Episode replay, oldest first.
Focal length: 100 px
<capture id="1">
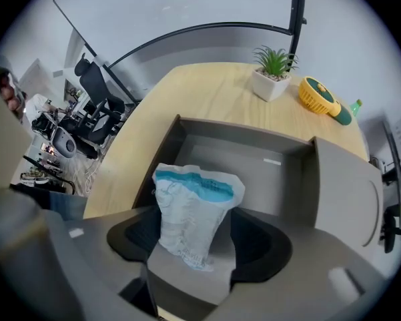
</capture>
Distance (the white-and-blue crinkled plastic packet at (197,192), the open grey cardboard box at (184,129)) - 10.0 cm
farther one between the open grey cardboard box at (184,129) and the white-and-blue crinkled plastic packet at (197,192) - the open grey cardboard box
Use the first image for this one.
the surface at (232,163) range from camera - 12.2 cm
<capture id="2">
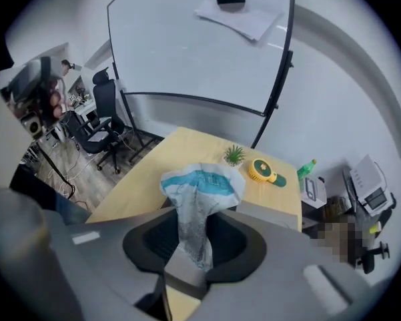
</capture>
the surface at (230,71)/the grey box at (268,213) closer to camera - the grey box at (268,213)
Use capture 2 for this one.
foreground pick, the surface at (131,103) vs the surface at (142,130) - the surface at (131,103)
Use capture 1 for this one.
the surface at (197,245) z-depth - 6.9 cm
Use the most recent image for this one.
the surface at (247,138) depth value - 88.7 cm
